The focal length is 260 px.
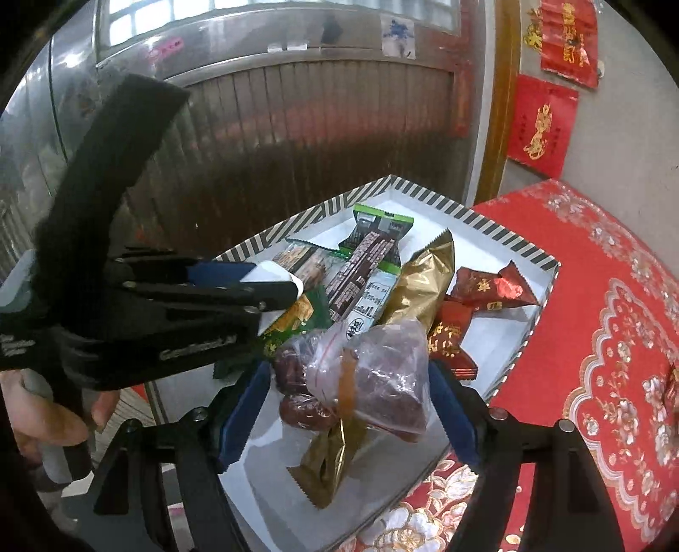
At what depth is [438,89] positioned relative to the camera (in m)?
0.395

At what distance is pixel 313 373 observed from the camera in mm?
100

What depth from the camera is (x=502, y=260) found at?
0.779 feet

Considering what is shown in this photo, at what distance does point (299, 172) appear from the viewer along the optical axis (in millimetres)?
389

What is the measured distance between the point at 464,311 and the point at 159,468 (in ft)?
0.635

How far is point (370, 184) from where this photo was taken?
28.7cm

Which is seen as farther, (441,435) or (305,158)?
(305,158)

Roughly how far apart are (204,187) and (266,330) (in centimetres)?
27.5

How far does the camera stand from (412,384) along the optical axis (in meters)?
0.092

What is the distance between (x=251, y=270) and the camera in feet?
0.613

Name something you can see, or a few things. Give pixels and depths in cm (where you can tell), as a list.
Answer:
- red patterned cloth (615, 319)
- gold wrapper (420, 285): 15.9 cm

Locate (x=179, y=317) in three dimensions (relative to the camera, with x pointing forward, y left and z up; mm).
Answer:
(75, 56, -9)

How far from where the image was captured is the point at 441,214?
27.4 centimetres

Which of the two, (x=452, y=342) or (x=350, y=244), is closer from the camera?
(x=452, y=342)

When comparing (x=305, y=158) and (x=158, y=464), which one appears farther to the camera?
(x=305, y=158)

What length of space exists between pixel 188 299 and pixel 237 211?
0.324 meters

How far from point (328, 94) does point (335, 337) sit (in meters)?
0.386

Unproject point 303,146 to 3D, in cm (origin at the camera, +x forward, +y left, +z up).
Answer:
(36.2, 6.7, 22.9)
